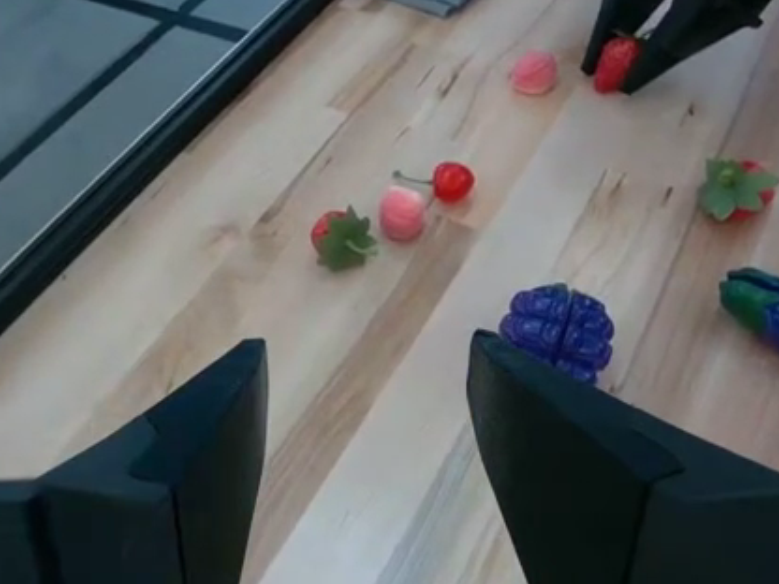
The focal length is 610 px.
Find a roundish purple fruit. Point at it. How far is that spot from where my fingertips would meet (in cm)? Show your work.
Where the fingertips would meet: at (363, 363), depth ≈ 11.0 cm
Roundish purple fruit: at (557, 326), depth ≈ 27.0 cm
Ahead = object depth - fingertip depth = 27.0 - 11.0 = 16.0 cm
Right of the fingertips ≈ 10.1 cm
Down from the fingertips ≈ 1.2 cm
Distance = √(ahead² + right² + down²) = √(16.0² + 10.1² + 1.2²) = 19.0 cm
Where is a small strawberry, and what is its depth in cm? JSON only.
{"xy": [736, 193], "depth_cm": 31.6}
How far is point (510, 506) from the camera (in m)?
0.09
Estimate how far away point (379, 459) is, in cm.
29.3
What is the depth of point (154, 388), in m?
0.34
